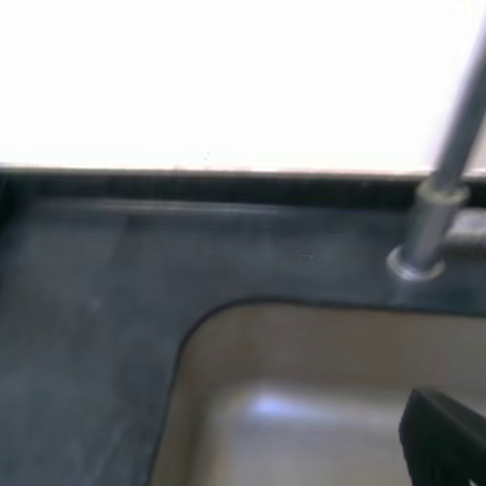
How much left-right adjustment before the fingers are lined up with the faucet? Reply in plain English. Close to 21.6 cm to the right.
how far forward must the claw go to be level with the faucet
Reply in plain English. 30.4 cm more.
